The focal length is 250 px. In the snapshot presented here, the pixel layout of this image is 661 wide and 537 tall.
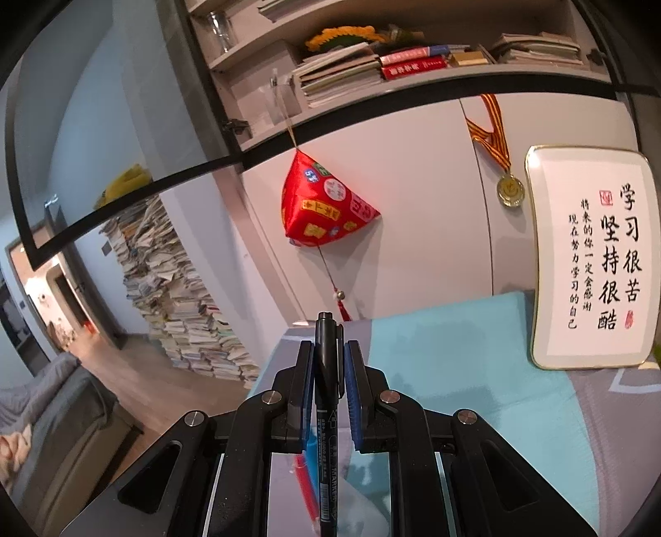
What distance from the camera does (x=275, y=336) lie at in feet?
2.426

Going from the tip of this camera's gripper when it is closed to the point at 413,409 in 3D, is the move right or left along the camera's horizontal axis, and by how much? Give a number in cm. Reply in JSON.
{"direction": "right", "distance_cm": 2.7}

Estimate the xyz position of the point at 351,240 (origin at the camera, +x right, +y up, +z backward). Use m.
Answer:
(0.051, 0.094, -0.568)

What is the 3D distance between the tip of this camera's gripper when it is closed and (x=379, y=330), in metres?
0.263

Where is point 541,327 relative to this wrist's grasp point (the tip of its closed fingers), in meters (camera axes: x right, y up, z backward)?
(0.226, -0.012, -0.069)

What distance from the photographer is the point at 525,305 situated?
0.935 feet

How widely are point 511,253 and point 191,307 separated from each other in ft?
3.689

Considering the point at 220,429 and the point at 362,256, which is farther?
the point at 362,256

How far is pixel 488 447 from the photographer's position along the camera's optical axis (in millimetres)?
52

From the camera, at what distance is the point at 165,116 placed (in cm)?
43.4

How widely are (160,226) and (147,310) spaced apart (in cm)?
67.9

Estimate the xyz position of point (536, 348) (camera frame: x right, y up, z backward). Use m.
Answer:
(0.227, -0.073, -0.203)

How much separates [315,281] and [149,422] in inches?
52.74

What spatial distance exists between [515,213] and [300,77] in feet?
1.857

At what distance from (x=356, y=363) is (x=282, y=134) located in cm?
55.1

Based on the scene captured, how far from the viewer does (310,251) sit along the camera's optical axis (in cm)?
61.5

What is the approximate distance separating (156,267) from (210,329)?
360 mm

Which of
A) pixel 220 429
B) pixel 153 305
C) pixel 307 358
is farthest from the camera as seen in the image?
pixel 153 305

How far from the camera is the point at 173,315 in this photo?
1088 millimetres

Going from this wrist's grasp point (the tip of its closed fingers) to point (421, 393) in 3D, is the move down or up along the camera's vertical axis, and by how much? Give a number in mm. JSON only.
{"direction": "down", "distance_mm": 89}

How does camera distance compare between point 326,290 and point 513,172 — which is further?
point 326,290

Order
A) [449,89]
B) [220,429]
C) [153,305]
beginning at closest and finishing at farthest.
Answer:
[220,429] < [449,89] < [153,305]

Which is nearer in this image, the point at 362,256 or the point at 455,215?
the point at 455,215

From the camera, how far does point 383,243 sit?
551 mm

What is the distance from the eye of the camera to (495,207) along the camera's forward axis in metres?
0.428

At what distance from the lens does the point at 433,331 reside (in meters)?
0.331

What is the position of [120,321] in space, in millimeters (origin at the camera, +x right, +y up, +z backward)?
(-2493, -473, -2272)
